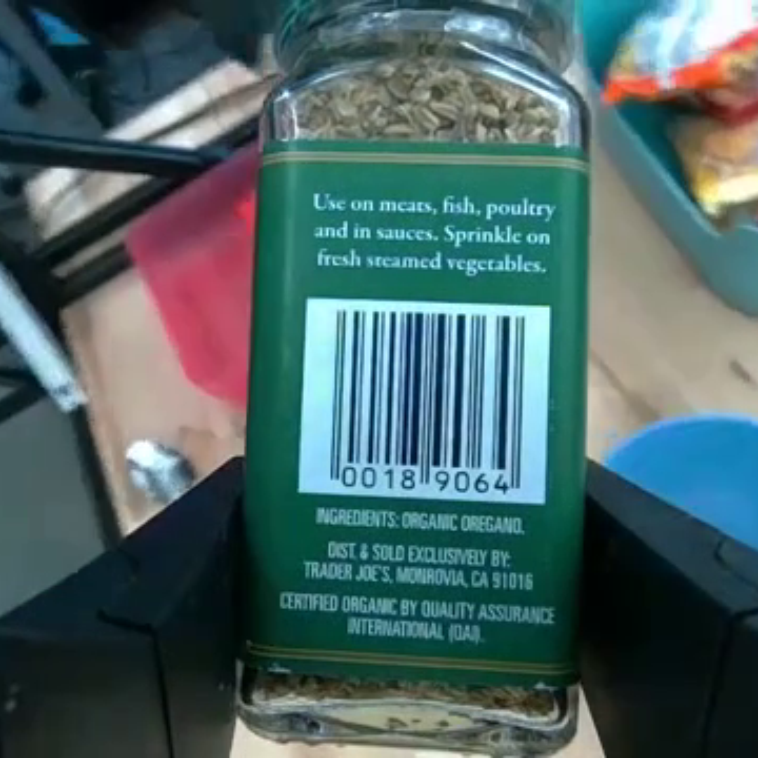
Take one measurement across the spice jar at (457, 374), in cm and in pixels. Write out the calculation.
Physical size ~ 3.9 cm
Opposite edges: (250, 368), (585, 378)
Size in pixels = sqrt((585 - 250)**2 + (378 - 368)**2) = 335 px
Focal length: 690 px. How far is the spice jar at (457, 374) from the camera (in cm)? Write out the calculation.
Depth = focal length * physical size / size in pixels = 690 * 3.9 / 335 = 8.0 cm
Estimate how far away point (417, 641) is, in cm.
7.8
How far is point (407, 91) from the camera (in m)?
0.084
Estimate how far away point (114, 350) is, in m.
0.618
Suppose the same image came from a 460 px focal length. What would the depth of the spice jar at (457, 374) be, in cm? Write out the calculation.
Depth = focal length * physical size / size in pixels = 460 * 3.9 / 335 = 5.4 cm
